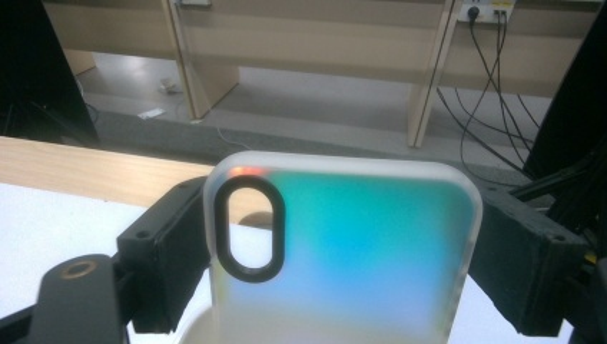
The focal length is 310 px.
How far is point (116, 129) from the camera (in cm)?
166.0
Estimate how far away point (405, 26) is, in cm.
125.5
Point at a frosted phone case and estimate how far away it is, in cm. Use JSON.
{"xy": [361, 283], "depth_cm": 8.5}
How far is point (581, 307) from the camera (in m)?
0.066
